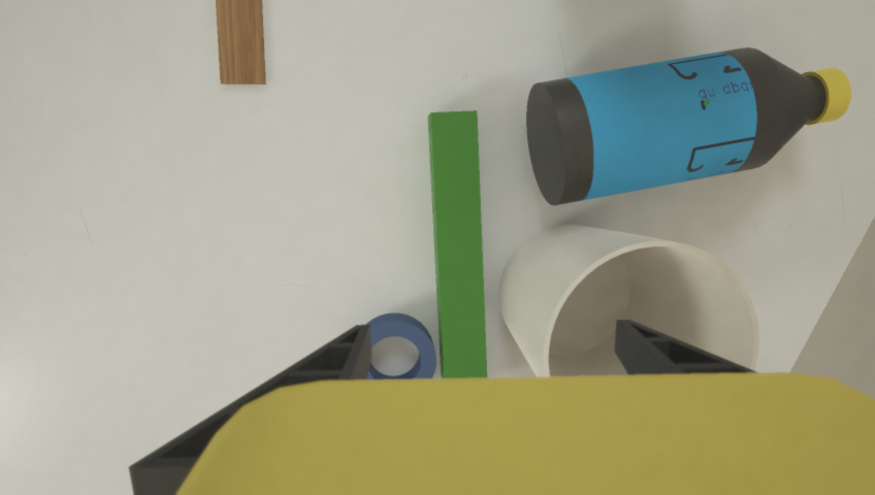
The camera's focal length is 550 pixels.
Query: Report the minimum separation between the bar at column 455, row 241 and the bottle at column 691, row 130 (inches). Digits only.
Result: 1.3
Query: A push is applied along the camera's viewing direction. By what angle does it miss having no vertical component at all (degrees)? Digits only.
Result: 80
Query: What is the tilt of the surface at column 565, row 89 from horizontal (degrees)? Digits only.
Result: 53
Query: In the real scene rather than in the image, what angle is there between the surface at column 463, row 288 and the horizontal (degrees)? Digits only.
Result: 0
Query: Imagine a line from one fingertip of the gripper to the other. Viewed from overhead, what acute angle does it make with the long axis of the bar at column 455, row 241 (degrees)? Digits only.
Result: 88
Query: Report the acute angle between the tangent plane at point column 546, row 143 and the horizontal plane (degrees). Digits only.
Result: 90
